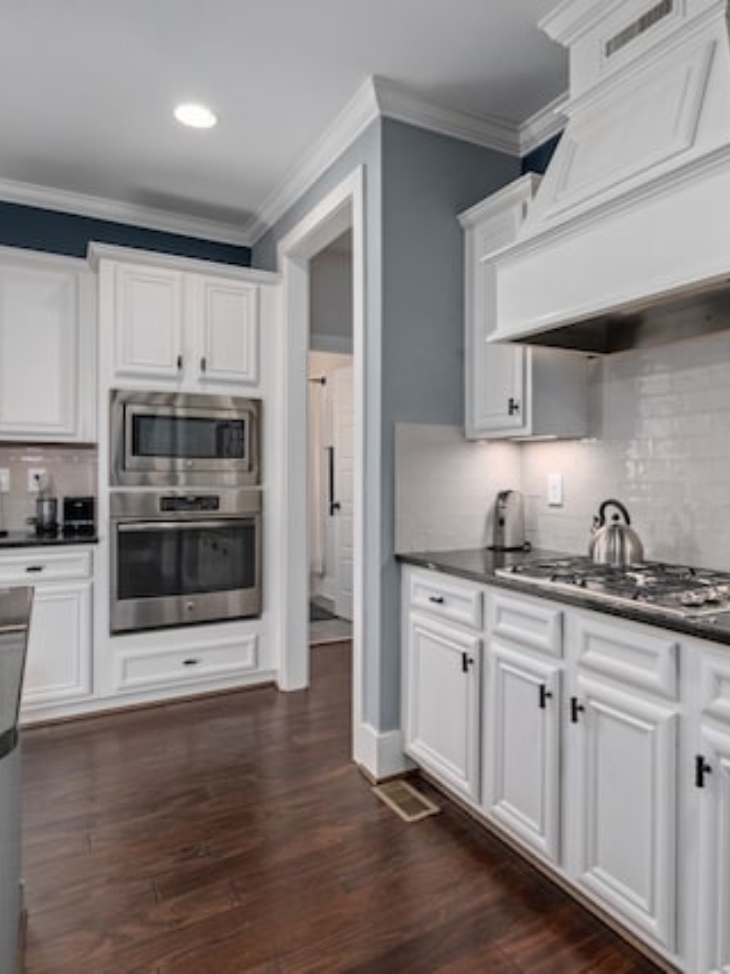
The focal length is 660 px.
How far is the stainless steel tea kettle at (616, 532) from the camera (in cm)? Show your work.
Edges: (616, 499), (616, 567)
Real size ≈ 23.9 cm
Size in pixels = 567 − 499 = 68 px
Distance = focal length × real size / size in pixels = 660 × 23.9 / 68 = 232.0 cm
